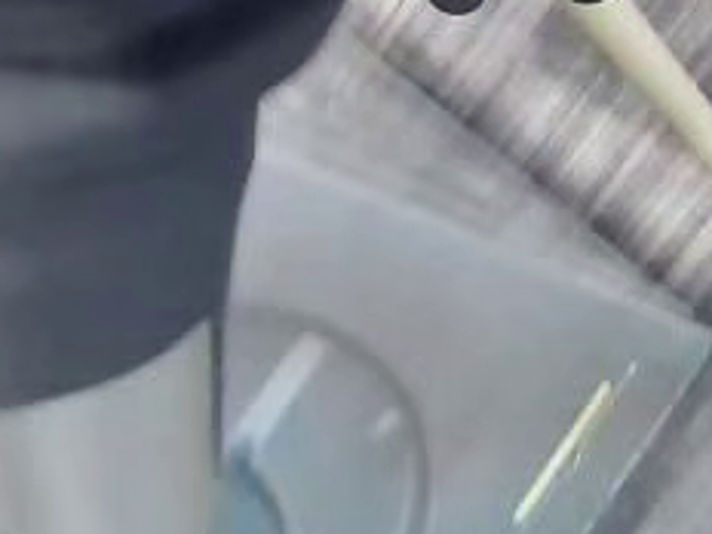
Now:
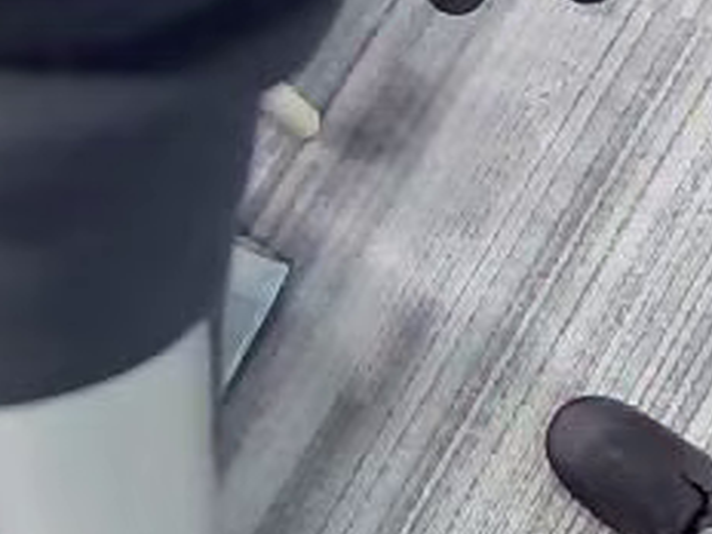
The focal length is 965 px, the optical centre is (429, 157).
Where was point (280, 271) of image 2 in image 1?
[709, 339]
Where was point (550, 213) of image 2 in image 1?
out of view
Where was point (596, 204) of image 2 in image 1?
out of view
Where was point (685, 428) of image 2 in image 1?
out of view
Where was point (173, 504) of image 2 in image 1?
on the gripper
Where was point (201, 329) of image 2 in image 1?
on the gripper
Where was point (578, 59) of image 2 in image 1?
out of view
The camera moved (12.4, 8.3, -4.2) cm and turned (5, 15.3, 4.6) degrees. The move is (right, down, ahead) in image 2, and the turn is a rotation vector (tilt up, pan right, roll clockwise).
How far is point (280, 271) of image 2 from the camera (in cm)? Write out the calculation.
In image 1: (709, 339)
Lens distortion: small
With the camera's turn undone = (709, 339) rotated by (-5, -15.3, -4.6) degrees = (463, 406)
Parallax in x = 463 - 280 = 183 px
Pixels from centre = 463 - 429 = 34 px
Depth = (focal length * move right - pixels from centre * move ahead) / parallax = (965 * 12.4 - 34 * (-4.2)) / 183 = (11966 - (-142.8)) / 183 = 12108.8 / 183 = 66.2 cm
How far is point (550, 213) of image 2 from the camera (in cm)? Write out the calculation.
In image 1: out of view, so can't triangulate
Estimated depth ≈ 65.8 cm
